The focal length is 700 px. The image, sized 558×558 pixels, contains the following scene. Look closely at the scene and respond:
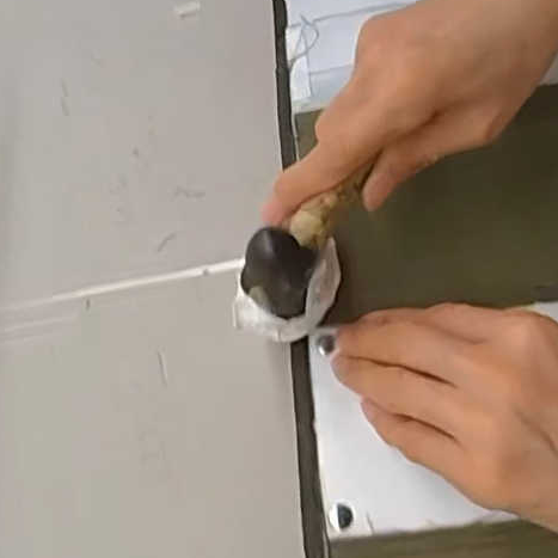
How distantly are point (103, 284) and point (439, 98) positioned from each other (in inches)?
7.37

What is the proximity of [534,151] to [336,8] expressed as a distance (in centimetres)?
14.4

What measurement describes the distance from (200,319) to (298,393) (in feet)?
0.196

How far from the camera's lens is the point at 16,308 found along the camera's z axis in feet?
1.173

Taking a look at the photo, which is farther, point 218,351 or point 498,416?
point 218,351

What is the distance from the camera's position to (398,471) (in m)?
0.302

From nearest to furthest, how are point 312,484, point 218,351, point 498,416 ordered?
point 498,416
point 312,484
point 218,351

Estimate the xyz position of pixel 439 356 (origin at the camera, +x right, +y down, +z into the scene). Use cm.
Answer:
(6.1, 2.9, 26.5)

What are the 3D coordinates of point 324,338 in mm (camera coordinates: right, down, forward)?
(22, 27, 331)

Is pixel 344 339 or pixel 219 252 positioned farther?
pixel 219 252

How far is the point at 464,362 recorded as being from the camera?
25.7 cm

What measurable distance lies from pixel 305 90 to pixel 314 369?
0.157m

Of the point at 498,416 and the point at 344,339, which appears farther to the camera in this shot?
the point at 344,339

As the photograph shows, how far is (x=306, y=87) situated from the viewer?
0.384 m

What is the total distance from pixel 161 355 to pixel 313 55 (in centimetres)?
18.5

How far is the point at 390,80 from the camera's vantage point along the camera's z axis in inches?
10.67

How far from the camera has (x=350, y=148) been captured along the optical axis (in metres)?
0.280

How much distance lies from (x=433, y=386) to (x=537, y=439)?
1.62 inches

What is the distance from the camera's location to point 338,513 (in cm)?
29.8

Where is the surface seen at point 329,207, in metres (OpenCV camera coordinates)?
(0.022, -0.031, 0.292)

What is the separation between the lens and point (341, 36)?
15.29 inches

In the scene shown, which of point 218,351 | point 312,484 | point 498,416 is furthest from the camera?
point 218,351

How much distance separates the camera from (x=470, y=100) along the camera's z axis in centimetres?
28.1
